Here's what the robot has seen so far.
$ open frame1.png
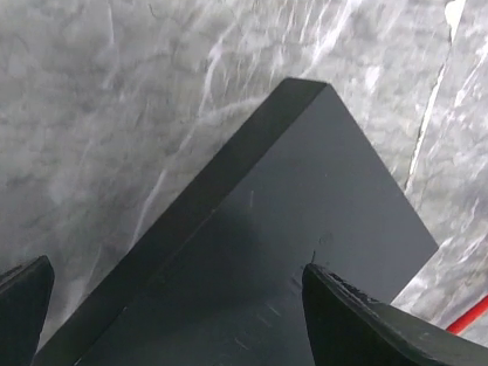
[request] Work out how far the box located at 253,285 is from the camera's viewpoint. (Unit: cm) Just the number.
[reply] 16.3
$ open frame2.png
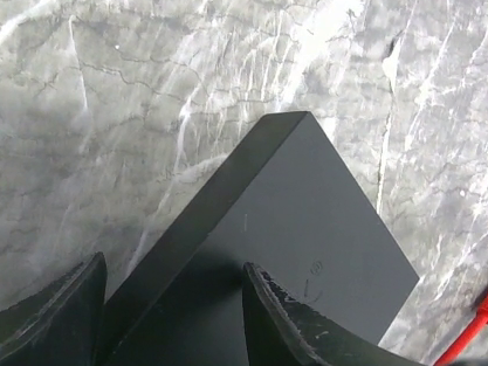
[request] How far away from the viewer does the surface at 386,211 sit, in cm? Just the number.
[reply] 23.2
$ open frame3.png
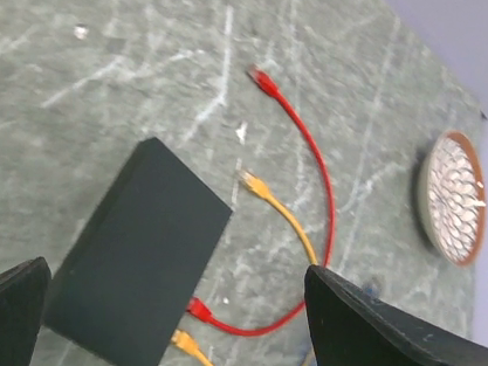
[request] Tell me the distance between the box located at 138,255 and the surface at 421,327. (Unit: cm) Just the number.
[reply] 26.0
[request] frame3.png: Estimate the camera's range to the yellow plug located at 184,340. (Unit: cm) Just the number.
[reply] 35.6
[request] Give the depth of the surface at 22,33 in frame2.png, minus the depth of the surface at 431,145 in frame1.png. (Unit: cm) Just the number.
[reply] -9.3
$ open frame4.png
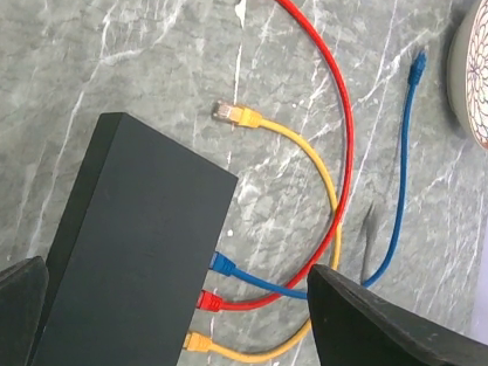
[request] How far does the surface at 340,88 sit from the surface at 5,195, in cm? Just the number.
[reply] 29.8
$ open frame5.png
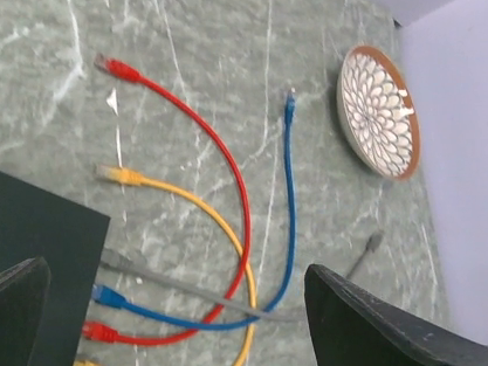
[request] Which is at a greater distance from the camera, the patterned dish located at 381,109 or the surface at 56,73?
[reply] patterned dish located at 381,109
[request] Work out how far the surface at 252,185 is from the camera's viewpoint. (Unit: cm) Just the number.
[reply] 51.1
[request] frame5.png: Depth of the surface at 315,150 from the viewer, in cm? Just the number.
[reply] 61.3
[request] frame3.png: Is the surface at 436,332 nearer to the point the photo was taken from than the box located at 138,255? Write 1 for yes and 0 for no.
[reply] 1
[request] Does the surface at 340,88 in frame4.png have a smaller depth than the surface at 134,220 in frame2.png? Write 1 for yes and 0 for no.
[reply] 0
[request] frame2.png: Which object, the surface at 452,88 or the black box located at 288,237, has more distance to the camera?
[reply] surface at 452,88
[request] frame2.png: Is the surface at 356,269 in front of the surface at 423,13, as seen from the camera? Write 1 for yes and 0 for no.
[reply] 1
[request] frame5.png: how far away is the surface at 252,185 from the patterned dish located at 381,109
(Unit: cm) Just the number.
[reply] 32.8
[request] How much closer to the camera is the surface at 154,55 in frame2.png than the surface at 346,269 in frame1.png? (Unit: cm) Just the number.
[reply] 2.8
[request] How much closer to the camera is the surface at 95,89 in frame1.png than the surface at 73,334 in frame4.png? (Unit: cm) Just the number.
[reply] 8.7
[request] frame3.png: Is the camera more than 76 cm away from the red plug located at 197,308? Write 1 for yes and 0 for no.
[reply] 0
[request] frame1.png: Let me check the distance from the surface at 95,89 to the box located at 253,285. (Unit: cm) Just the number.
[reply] 8.6
